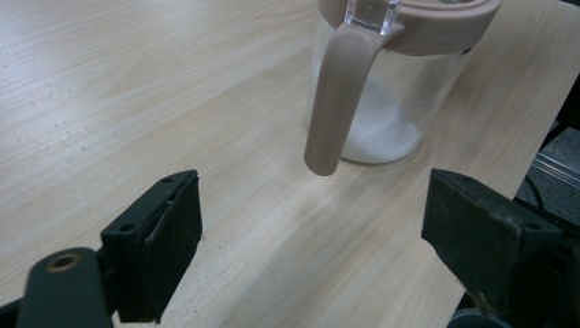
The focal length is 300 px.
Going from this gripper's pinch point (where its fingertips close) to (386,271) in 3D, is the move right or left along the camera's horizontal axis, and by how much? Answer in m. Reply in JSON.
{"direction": "right", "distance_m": 0.037}

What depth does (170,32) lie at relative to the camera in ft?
0.872

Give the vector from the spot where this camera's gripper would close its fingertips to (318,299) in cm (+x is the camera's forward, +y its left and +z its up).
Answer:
(2.0, -0.3, -5.4)

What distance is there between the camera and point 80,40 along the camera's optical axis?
0.248 m

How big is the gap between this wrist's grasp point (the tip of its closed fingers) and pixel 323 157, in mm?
26

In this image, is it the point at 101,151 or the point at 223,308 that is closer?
the point at 223,308

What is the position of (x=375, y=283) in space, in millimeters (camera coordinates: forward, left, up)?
(140, -40, -57)

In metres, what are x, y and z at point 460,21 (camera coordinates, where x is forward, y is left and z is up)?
(0.112, -0.064, 0.054)

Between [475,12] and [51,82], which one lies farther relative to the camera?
[51,82]

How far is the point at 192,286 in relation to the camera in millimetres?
134

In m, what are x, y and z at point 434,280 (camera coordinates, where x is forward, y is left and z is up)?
(0.143, -0.070, -0.057)

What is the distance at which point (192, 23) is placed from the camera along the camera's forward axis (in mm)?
278

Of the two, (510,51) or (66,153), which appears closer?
(66,153)

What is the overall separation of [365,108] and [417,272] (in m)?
0.085

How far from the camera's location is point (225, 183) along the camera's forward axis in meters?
0.170

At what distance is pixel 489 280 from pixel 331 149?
7.7 cm

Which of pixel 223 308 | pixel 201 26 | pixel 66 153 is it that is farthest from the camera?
pixel 201 26

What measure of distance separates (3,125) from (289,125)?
0.178 metres

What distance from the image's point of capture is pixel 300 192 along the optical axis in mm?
170

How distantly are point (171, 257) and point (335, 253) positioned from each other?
0.092 meters

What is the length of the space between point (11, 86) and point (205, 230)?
183mm

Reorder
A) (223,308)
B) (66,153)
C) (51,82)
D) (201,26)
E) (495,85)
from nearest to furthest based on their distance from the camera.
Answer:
(223,308) → (66,153) → (51,82) → (495,85) → (201,26)

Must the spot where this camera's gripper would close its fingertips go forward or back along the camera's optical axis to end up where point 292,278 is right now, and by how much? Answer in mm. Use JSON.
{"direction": "forward", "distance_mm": 26}

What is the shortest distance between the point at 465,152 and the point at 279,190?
130 mm

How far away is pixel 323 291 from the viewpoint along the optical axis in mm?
136

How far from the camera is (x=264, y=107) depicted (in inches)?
8.35

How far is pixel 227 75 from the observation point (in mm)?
232
